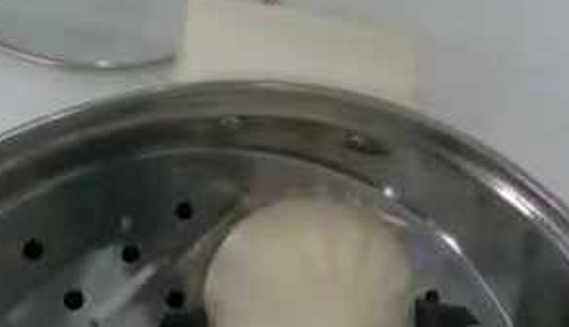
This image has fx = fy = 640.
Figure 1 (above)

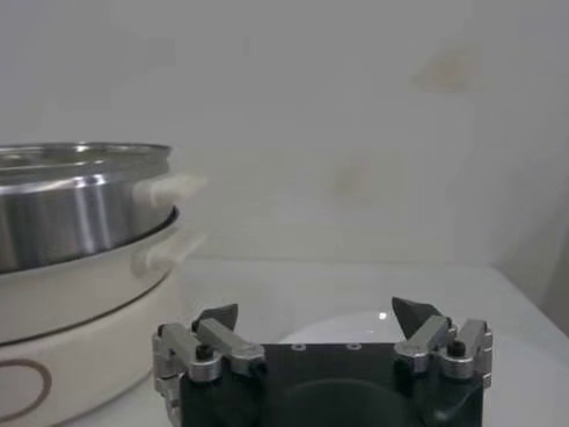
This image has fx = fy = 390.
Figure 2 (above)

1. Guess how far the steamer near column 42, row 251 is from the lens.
29 cm.
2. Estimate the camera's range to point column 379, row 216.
About 67 cm.
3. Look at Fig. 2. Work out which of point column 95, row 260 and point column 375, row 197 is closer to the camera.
Point column 95, row 260 is closer.
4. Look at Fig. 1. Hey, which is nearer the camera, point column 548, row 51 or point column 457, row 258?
That's point column 457, row 258.
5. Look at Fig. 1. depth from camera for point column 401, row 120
Maybe 20 cm.
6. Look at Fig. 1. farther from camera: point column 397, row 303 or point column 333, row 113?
Point column 397, row 303 is deeper.
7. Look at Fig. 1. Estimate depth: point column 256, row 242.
Approximately 23 cm.
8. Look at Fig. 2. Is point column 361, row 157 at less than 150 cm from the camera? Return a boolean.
True
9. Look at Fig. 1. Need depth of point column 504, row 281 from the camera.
I'd say 25 cm.
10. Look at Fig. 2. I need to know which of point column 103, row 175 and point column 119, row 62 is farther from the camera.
My answer is point column 119, row 62.
